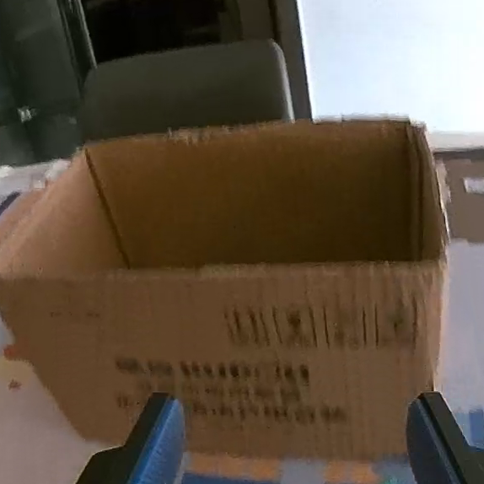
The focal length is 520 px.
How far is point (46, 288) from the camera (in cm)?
22.8
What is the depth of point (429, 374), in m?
0.231
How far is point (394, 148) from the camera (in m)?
0.315
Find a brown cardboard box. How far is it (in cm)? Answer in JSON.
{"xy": [261, 274], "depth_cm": 20.4}
